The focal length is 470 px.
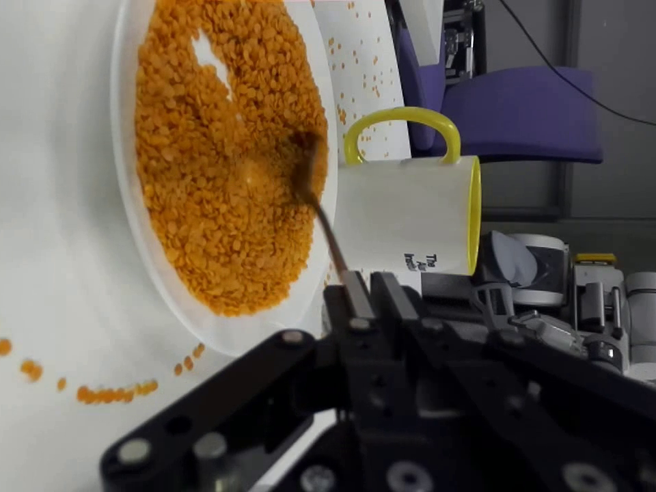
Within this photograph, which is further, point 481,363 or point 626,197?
point 626,197

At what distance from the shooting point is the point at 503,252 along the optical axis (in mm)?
1521

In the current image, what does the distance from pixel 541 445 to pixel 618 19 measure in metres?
2.98

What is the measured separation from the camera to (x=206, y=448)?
0.08m

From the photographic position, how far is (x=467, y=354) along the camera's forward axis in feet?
0.39

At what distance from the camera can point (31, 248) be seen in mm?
119

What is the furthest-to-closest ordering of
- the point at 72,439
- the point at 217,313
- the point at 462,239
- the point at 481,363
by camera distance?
the point at 462,239
the point at 217,313
the point at 72,439
the point at 481,363

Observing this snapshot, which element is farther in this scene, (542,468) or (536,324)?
(536,324)

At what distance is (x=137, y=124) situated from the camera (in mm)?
145

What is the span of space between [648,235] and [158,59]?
2749mm

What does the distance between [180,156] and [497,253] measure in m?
1.43

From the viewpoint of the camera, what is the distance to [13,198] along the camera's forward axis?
0.372 ft

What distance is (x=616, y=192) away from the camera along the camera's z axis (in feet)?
8.16

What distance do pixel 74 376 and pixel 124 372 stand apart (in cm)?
2.0

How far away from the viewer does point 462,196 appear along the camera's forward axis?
0.962ft

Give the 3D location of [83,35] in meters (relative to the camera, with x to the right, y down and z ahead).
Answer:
(-0.073, -0.063, 0.132)

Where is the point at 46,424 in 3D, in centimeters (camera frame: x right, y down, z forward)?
(-8.0, 5.1, 12.5)

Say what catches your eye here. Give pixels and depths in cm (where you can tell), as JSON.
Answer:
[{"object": "shallow white container", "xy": [244, 331], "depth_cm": 20.3}, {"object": "spoon", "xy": [329, 235]}]
